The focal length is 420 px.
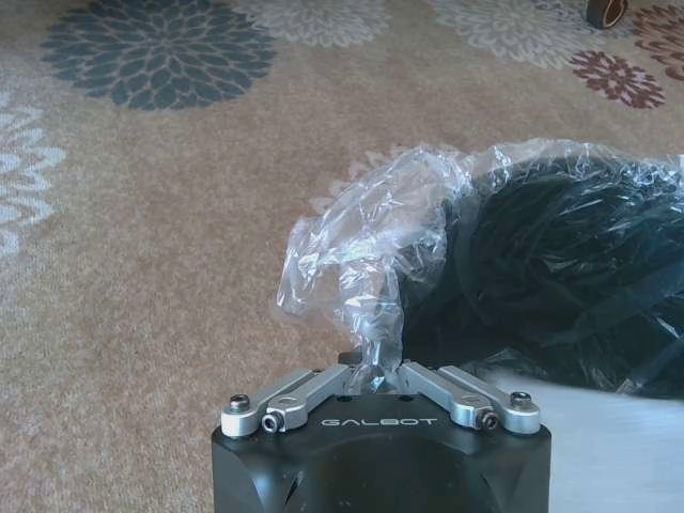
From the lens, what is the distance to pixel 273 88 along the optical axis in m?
0.705

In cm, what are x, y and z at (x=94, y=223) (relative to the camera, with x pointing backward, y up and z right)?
(-50.0, 4.6, -29.8)

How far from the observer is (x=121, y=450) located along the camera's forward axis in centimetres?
37.1

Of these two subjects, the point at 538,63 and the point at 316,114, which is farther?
the point at 538,63

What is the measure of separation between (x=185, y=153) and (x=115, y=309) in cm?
25.0

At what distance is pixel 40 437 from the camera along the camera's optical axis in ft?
1.204

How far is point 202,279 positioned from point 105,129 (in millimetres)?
292

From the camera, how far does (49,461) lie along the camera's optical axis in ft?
1.176

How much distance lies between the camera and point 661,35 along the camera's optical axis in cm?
108.4

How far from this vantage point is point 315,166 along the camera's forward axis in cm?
61.4

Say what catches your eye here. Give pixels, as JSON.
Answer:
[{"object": "bag", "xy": [369, 290]}]

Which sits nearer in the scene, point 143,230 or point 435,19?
point 143,230

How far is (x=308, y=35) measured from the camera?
815 millimetres

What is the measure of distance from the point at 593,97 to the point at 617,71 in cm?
15.8

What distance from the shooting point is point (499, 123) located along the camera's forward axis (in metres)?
0.747

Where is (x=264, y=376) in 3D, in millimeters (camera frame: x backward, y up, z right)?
(-429, -117, -81)

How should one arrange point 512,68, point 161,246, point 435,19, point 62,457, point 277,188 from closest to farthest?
1. point 62,457
2. point 161,246
3. point 277,188
4. point 512,68
5. point 435,19

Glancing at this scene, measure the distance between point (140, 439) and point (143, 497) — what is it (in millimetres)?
48
